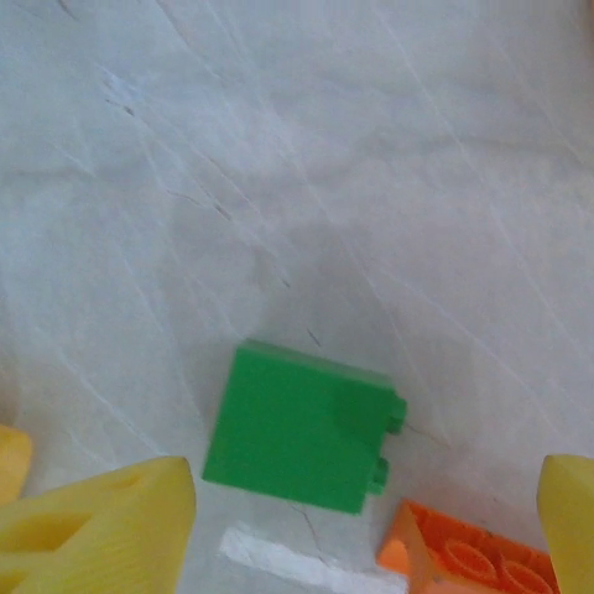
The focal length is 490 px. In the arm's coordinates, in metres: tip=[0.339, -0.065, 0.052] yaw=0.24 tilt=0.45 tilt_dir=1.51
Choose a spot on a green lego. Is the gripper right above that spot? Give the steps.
Green lego: pixel (301, 427)
Going straight down, the gripper lands at: (353, 449)
Offset right in the image ≈ -0.012 m
Offset up in the image ≈ 0.005 m
Image right, in the arm's axes = (cos(yaw), sin(yaw)) = (cos(0.24), sin(0.24)) = (0.971, 0.238)
Image up, in the arm's axes = (-sin(yaw), cos(yaw)) = (-0.238, 0.971)
Move = offset right × image right + offset up × image up = -0.012 × (0.971, 0.238) + 0.005 × (-0.238, 0.971) = (-0.013, 0.002) m
New position = tip + move = (0.339, -0.065) + (-0.013, 0.002) = (0.326, -0.063) m
Length of the move = √((-0.013)² + 0.002²) = 0.013 m
Lined up (within 0.02 m)? 0.013 < 0.02, so yes
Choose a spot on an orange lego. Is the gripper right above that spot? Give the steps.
Orange lego: pixel (468, 563)
Going straight down, the gripper lands at: (353, 449)
Offset right in the image ≈ 0.028 m
Offset up in the image ≈ -0.030 m
Image right, in the arm's axes = (cos(yaw), sin(yaw)) = (cos(0.24), sin(0.24)) = (0.971, 0.238)
Image up, in the arm's axes = (-sin(yaw), cos(yaw)) = (-0.238, 0.971)
Move = offset right × image right + offset up × image up = 0.028 × (0.971, 0.238) + (-0.030) × (-0.238, 0.971) = (0.034, -0.022) m
New position = tip + move = (0.339, -0.065) + (0.034, -0.022) = (0.373, -0.087) m
Length of the move = √(0.034² + (-0.022)²) = 0.040 m
Lined up (within 0.02 m)? 0.040 ≥ 0.02, so no
